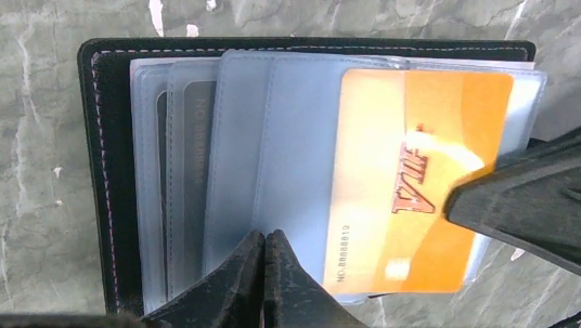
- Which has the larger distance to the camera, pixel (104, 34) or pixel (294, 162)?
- pixel (294, 162)
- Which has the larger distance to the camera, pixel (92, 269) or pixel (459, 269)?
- pixel (459, 269)
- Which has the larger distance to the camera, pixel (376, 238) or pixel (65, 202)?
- pixel (376, 238)
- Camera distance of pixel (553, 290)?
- 11.0 inches
